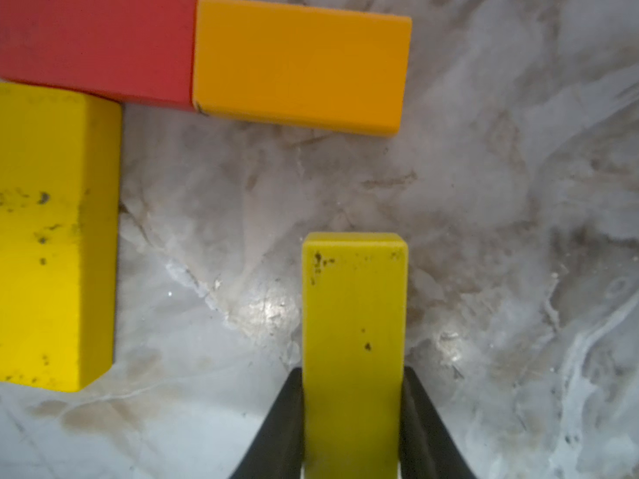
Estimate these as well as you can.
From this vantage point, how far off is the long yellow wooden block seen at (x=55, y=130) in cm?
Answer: 8.8 cm
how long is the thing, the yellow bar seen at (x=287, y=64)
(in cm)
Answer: 6.0 cm
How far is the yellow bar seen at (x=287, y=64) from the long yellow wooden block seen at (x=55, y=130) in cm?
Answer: 7.3 cm
